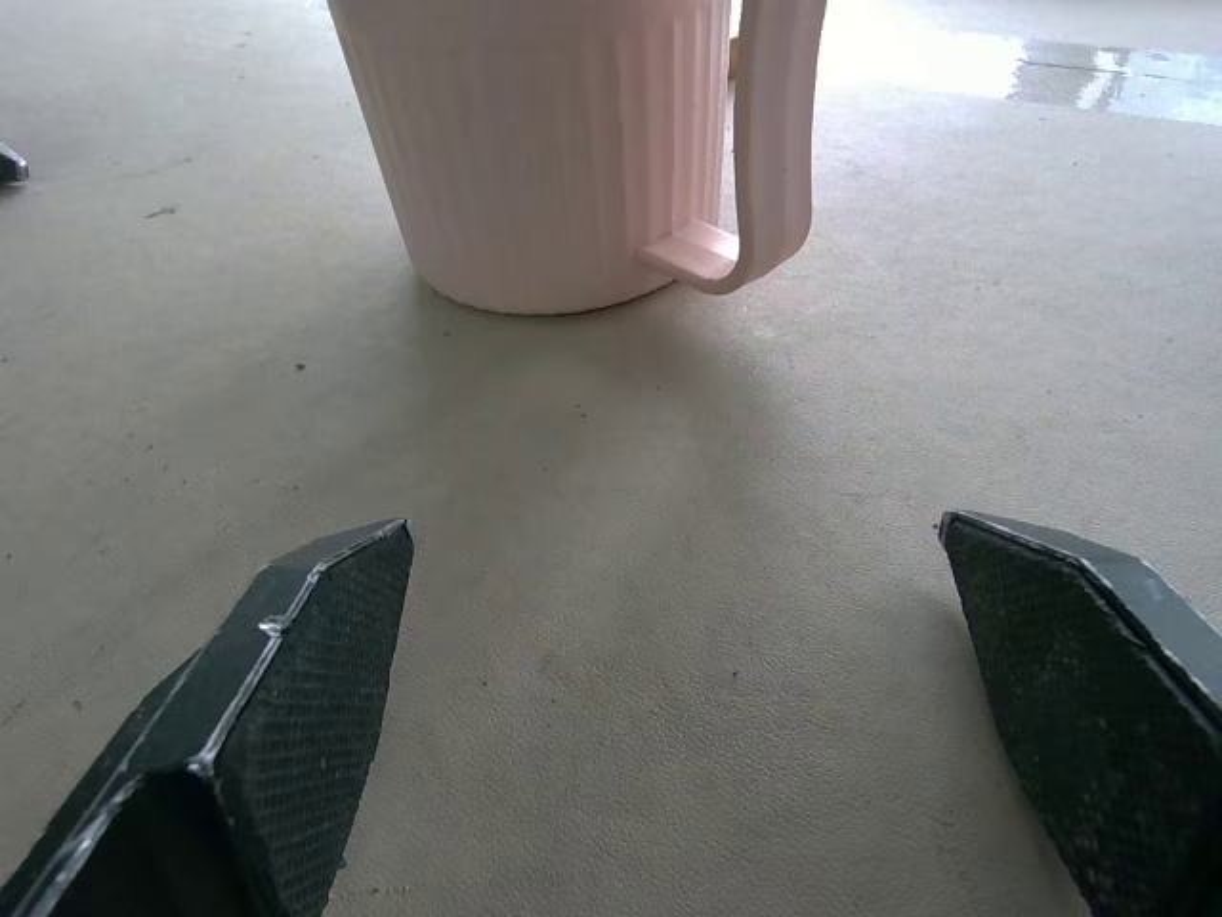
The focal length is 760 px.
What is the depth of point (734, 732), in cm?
9.2
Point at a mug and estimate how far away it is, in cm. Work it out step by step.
Location: (556, 155)
Edges: (377, 157), (810, 157)
Span in the image = 810 - 377 = 433 px
True span: about 8.1 cm
Depth = focal length * true span / span in the image = 760 * 8.1 / 433 = 14.2 cm
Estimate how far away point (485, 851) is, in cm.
8.5
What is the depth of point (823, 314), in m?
0.15
